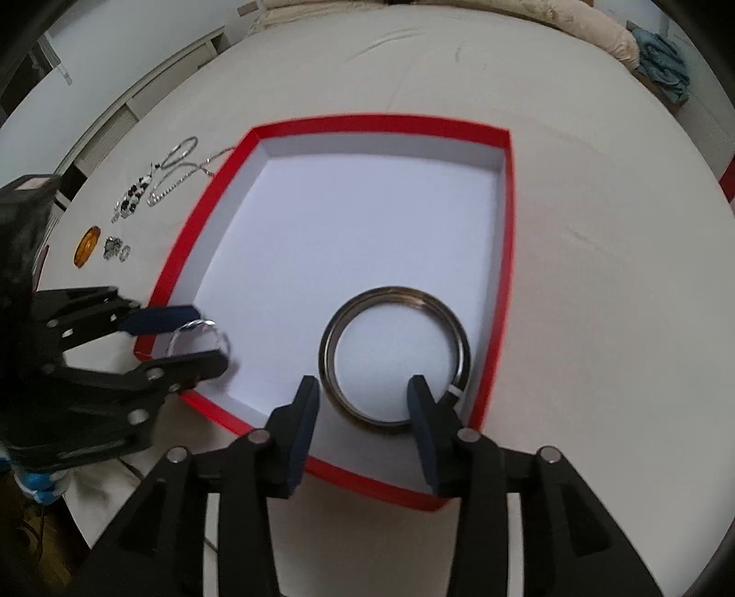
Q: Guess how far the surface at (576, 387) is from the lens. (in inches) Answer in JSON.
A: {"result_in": 4.6}
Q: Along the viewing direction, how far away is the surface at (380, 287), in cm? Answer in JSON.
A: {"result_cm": 15.0}
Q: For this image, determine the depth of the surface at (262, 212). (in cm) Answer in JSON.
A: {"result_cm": 20.0}
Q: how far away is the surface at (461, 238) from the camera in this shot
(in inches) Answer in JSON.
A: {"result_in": 6.2}
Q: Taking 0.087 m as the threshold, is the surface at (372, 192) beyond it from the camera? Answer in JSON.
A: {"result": true}
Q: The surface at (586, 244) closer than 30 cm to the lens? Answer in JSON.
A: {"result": true}
